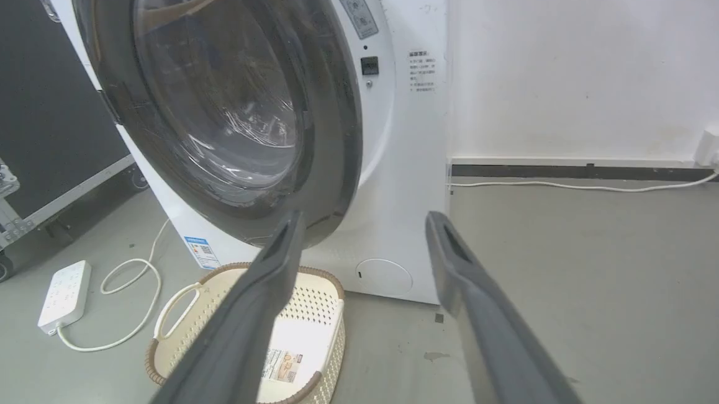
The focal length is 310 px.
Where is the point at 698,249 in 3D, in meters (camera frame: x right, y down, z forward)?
(0.755, 0.104, 0.633)

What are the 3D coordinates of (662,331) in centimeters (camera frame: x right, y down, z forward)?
(55.5, 23.5, 51.1)

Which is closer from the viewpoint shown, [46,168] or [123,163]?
[46,168]

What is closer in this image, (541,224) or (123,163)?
(541,224)

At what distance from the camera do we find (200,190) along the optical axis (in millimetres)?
555

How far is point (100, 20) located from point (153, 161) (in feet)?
0.731

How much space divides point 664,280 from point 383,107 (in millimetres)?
683

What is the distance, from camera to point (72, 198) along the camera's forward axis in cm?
101.0

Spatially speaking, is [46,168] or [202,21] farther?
[46,168]

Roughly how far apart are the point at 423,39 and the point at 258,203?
1.099ft

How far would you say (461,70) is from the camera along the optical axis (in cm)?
84.5

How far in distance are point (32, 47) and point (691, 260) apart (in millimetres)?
1838

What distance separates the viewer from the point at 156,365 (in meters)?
0.454

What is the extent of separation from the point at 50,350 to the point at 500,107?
1.305m

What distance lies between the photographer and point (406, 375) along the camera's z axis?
0.530 meters

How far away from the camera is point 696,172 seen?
781 mm

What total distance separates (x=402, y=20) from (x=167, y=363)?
2.007 ft

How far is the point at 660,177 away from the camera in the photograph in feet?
2.688

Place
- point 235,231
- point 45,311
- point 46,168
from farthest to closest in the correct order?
1. point 46,168
2. point 45,311
3. point 235,231

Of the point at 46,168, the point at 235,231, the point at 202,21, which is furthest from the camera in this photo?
the point at 46,168

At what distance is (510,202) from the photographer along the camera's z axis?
86.8cm

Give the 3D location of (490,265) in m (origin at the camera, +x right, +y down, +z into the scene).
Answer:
(0.311, 0.148, 0.702)

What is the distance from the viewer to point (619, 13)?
0.687m
